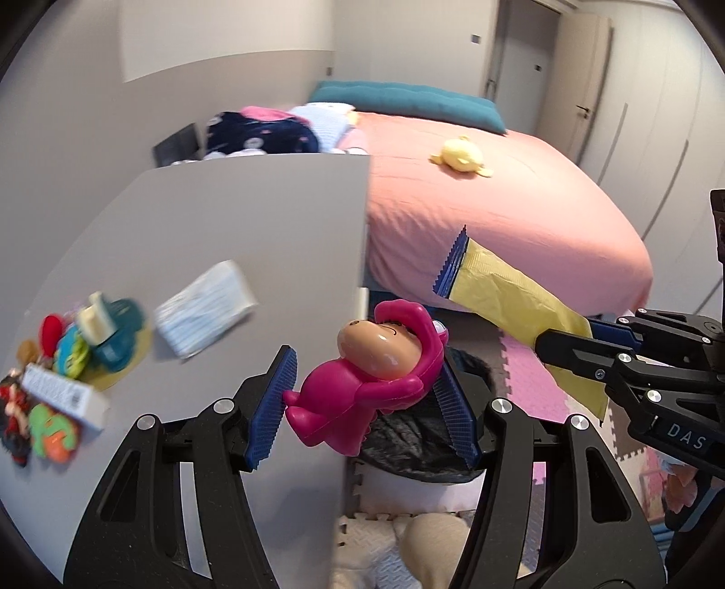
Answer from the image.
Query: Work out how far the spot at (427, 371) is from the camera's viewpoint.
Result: about 0.090 meters
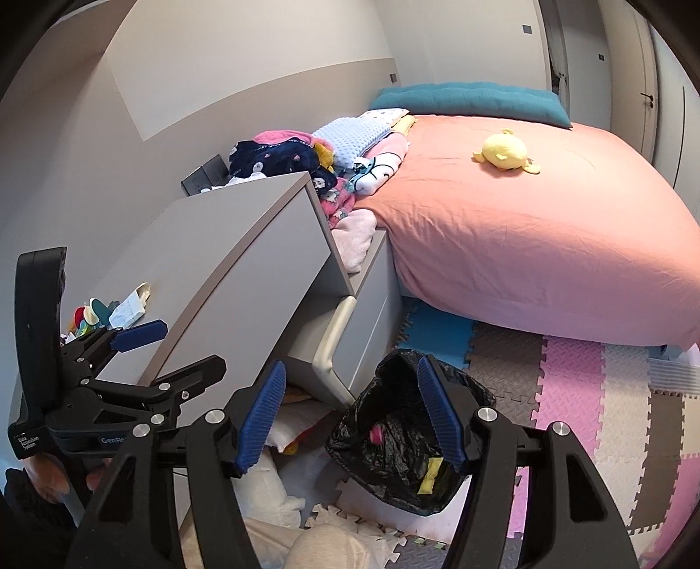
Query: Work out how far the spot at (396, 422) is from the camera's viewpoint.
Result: about 0.780 meters
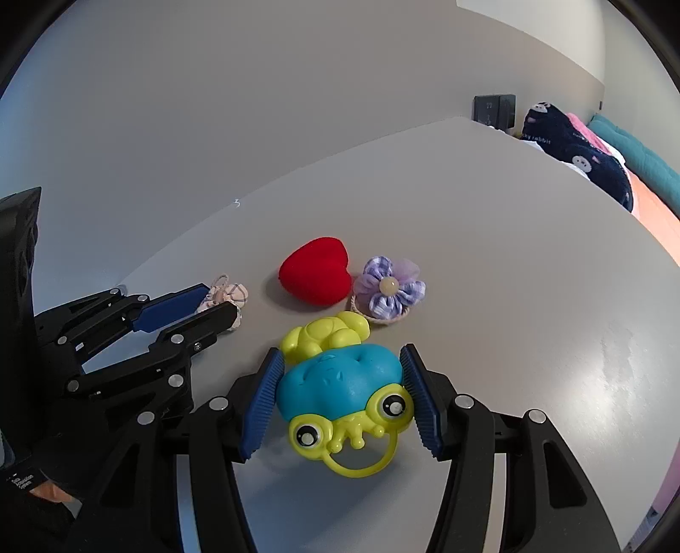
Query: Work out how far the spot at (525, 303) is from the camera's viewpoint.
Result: about 0.142 meters
